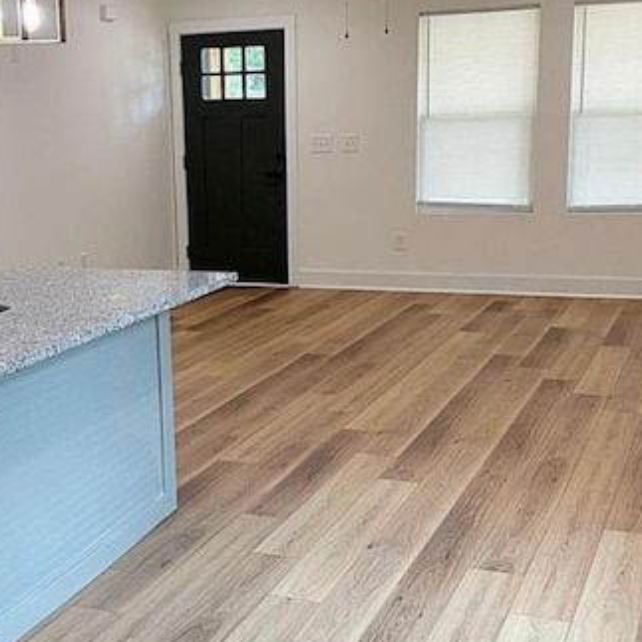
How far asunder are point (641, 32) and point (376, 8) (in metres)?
1.79

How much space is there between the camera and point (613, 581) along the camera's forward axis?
3191 mm

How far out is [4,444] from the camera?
8.88 feet

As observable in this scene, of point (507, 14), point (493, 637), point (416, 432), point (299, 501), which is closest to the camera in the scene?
point (493, 637)

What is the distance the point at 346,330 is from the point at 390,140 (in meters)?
1.69

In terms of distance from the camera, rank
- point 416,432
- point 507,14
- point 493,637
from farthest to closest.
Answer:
point 507,14 > point 416,432 > point 493,637

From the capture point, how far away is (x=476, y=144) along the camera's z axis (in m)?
7.16

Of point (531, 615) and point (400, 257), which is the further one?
point (400, 257)

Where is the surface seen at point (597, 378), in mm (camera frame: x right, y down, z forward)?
(1393, 281, 5286)

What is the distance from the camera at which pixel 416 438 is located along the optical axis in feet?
14.6

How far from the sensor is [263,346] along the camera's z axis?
238 inches

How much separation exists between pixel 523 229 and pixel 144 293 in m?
4.59

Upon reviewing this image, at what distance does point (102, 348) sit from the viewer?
3.13 metres

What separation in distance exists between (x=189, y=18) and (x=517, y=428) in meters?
4.49

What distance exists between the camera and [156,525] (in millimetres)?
3532

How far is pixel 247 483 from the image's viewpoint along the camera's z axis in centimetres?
392

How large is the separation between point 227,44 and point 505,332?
3.12 m

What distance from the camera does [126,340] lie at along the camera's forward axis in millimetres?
3266

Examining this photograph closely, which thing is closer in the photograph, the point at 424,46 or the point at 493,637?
the point at 493,637

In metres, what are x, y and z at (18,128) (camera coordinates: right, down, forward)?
(-1.89, -1.20, 6.01)

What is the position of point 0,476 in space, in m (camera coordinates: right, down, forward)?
(-0.87, 0.42, 2.70)

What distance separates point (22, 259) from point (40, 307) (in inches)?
136

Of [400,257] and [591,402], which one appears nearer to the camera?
[591,402]
